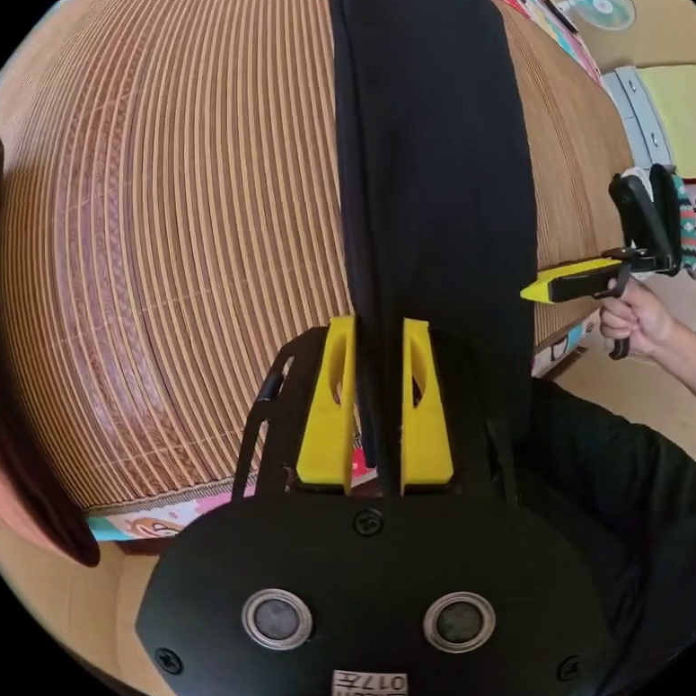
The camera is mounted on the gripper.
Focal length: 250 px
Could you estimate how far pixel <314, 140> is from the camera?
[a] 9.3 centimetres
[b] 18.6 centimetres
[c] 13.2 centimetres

[b] 18.6 centimetres

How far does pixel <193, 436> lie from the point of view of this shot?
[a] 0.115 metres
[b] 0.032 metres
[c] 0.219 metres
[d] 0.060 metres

[c] 0.219 metres

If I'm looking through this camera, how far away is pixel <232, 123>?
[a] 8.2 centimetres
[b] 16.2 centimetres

[b] 16.2 centimetres

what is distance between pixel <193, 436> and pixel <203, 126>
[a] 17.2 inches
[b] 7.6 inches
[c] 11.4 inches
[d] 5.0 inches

[c] 11.4 inches

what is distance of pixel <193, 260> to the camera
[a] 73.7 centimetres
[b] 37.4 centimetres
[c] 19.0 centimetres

[c] 19.0 centimetres

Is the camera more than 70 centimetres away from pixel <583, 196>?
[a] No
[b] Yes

[a] No

